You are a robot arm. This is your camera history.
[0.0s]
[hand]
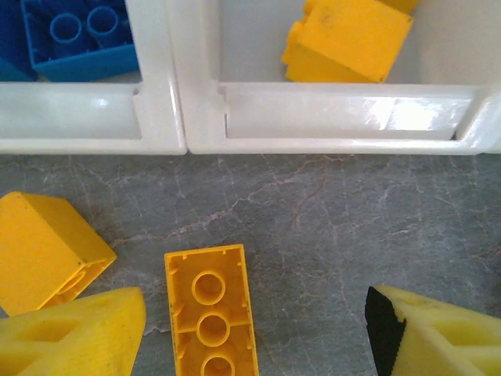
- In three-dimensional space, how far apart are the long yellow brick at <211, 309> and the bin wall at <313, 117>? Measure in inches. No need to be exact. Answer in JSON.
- {"estimate_in": 3}
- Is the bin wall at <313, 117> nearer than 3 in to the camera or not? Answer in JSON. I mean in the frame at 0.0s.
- {"estimate": false}
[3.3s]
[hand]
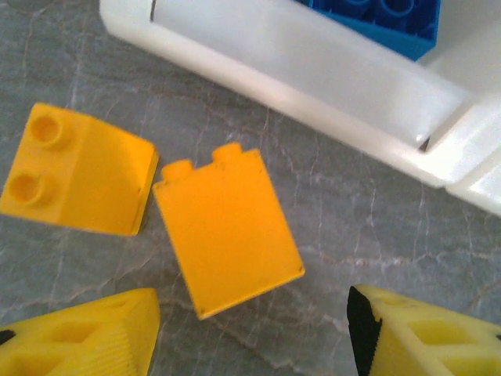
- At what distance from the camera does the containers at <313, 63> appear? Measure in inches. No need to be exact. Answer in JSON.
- {"estimate_in": 3}
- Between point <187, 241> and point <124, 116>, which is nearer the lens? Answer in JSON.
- {"estimate": "point <187, 241>"}
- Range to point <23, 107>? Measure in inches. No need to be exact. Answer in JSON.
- {"estimate_in": 4}
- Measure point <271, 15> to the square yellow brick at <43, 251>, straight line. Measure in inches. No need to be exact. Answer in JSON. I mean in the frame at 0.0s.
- {"estimate_in": 6}
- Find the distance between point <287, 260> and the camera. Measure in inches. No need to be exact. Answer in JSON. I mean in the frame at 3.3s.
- {"estimate_in": 3}
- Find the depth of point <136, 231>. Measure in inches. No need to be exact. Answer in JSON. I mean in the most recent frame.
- {"estimate_in": 4}
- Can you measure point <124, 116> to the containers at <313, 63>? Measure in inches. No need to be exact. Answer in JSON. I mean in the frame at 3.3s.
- {"estimate_in": 3}
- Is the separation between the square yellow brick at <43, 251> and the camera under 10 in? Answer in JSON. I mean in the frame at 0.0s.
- {"estimate": true}
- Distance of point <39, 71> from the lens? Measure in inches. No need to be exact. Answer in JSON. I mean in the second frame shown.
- {"estimate_in": 4}
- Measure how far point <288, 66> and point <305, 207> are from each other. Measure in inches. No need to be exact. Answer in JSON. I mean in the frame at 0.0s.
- {"estimate_in": 3}
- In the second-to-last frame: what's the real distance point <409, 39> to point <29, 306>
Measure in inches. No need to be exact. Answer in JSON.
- {"estimate_in": 8}
